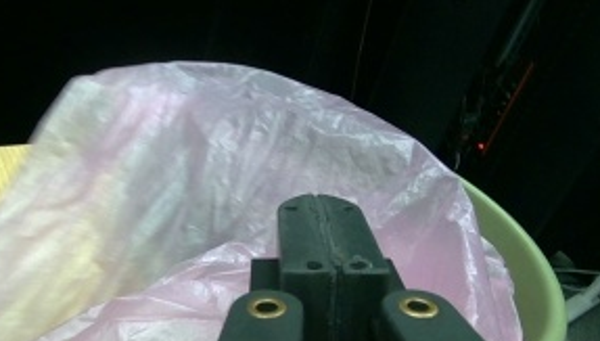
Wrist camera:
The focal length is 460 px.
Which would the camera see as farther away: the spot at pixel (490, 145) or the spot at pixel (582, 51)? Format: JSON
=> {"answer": "spot at pixel (490, 145)"}
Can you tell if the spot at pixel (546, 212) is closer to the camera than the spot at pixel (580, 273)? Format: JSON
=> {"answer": true}
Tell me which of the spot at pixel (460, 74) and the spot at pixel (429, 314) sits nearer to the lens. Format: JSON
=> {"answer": "spot at pixel (429, 314)"}
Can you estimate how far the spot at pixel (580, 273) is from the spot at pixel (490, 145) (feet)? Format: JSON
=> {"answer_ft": 2.1}
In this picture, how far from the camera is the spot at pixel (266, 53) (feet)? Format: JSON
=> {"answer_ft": 5.3}
